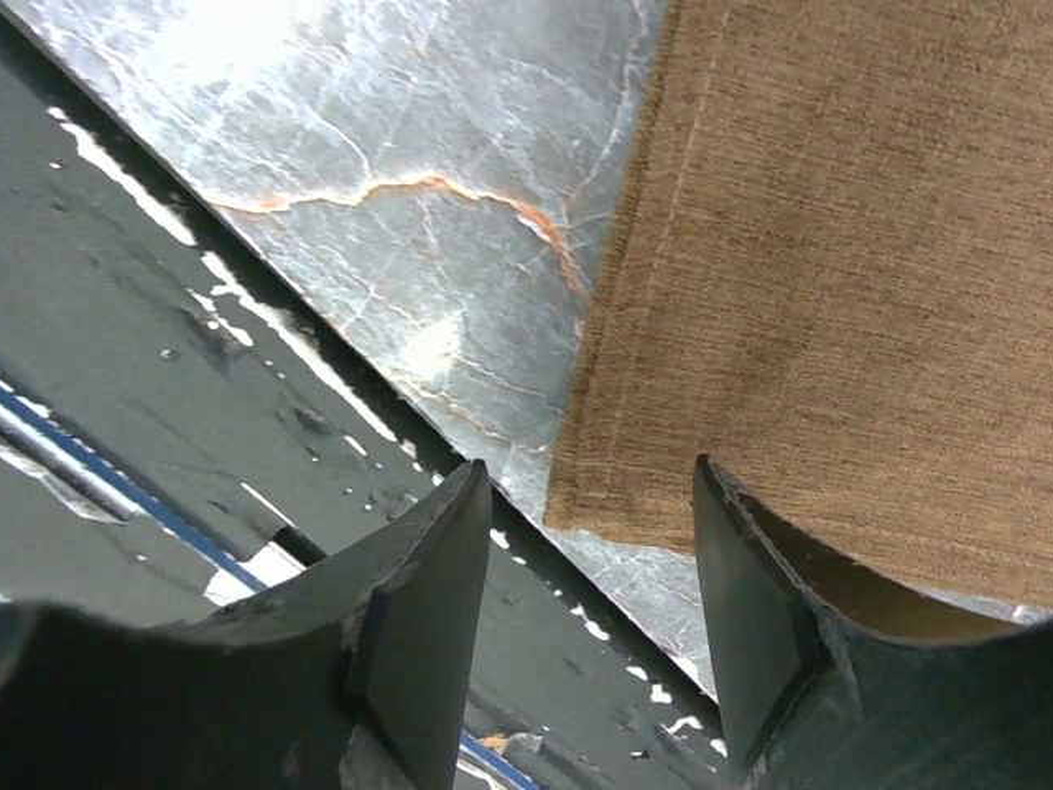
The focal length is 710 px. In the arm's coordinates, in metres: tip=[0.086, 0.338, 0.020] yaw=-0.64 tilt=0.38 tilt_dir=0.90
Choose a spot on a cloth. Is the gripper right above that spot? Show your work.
Cloth: pixel (948, 297)
Spot straight below the gripper: (590, 443)
Gap right in the image: about 0.074 m
Gap up in the image: about 0.035 m
Image right, in the arm's axes = (cos(yaw), sin(yaw)) = (cos(-0.64), sin(-0.64)) = (0.802, -0.597)
Image up, in the arm's axes = (-sin(yaw), cos(yaw)) = (0.597, 0.802)
Move = gap right * image right + gap up * image up = 0.074 * (0.802, -0.597) + 0.035 * (0.597, 0.802) = (0.080, -0.016) m
Target = tip + move = (0.086, 0.338) + (0.080, -0.016) = (0.166, 0.322) m
Distance to move = sqrt(0.080^2 + (-0.016)^2) = 0.082 m
Lined up (within 0.02 m)? 0.082 >= 0.02, so no
